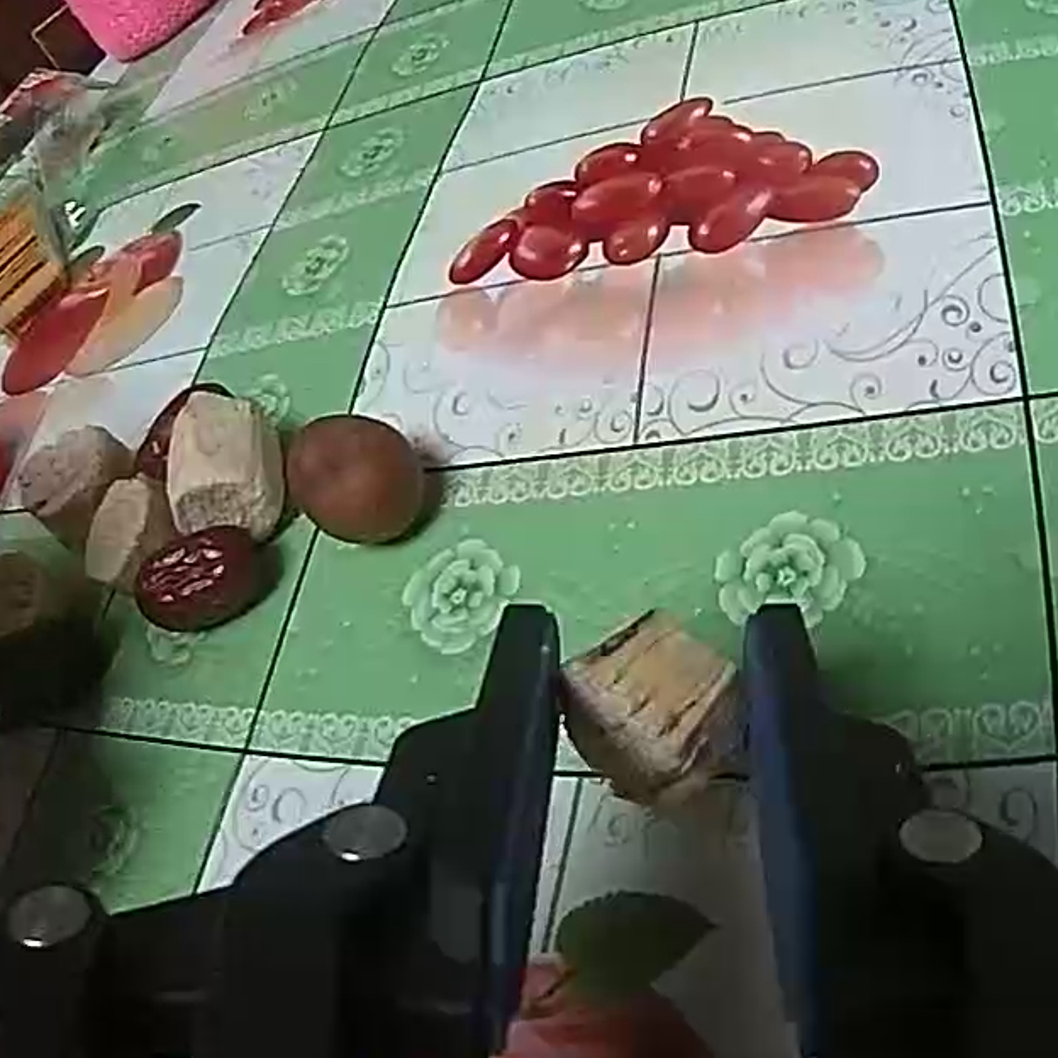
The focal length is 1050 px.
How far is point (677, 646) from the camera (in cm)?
11.4
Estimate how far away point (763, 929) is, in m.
0.12
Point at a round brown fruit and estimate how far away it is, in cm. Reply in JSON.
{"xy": [358, 478], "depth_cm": 17.8}
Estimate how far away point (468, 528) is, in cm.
18.5
